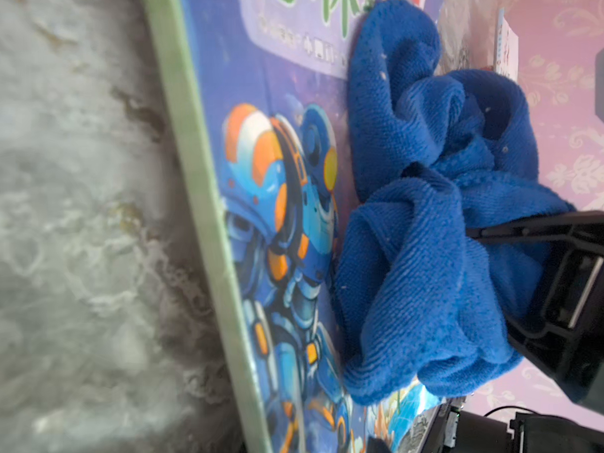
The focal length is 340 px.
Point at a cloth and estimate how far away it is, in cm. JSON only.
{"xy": [443, 140], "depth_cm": 14.2}
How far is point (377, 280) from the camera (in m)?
0.12
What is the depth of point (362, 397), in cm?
12.3
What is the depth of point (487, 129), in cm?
16.6
